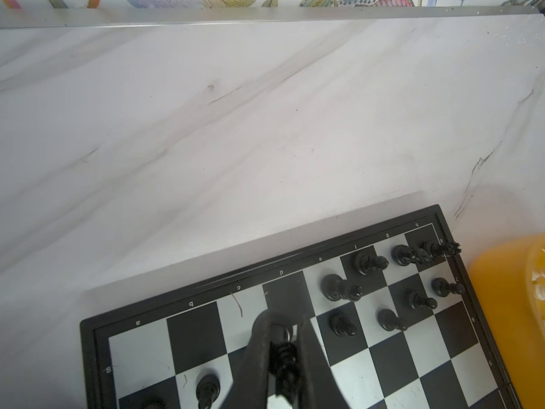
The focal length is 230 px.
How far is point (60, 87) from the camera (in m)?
0.210
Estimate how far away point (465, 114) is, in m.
0.309
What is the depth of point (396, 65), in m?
0.306
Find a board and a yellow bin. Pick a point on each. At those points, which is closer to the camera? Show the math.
Board: at (176, 337), depth: about 16.3 cm
Yellow bin: at (543, 280), depth: about 26.2 cm
Comparison: 16.3 < 26.2
Closer to the camera: board
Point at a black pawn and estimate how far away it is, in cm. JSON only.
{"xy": [443, 288], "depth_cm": 20.7}
